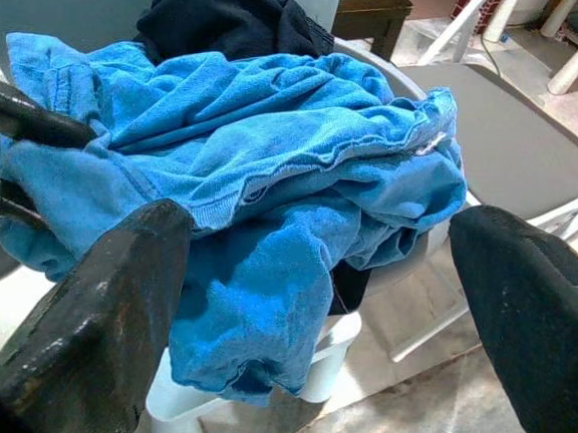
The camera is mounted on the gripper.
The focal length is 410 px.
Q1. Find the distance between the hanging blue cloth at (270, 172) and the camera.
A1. It's roughly 16.1 cm from the lens.

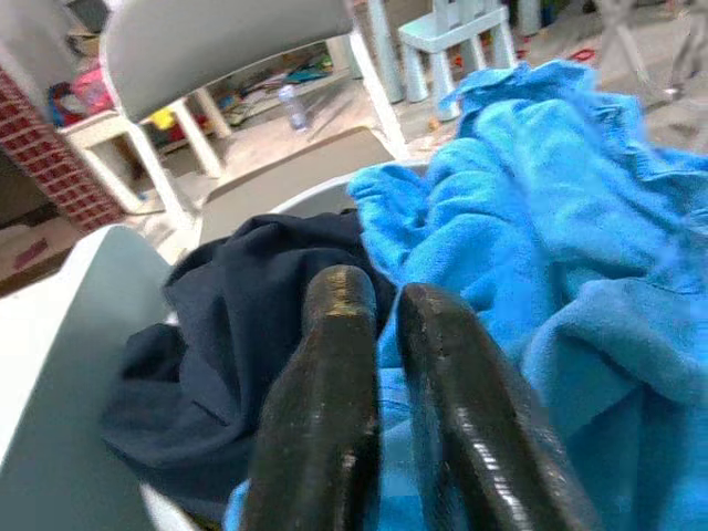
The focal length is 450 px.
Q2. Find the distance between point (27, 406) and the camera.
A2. It's roughly 23.9 cm from the lens.

